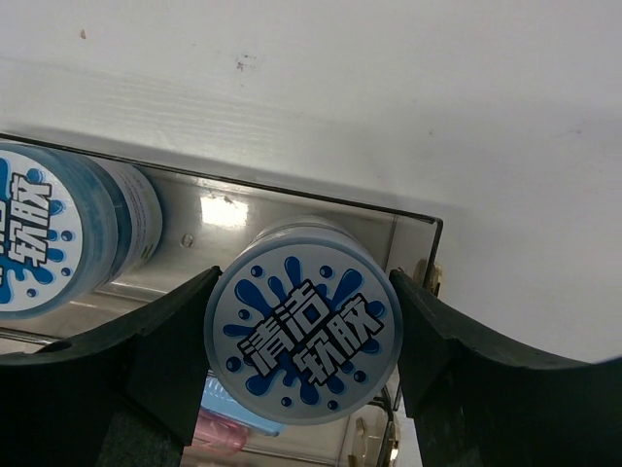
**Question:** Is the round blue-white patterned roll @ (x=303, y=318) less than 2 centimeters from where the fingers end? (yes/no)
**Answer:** No.

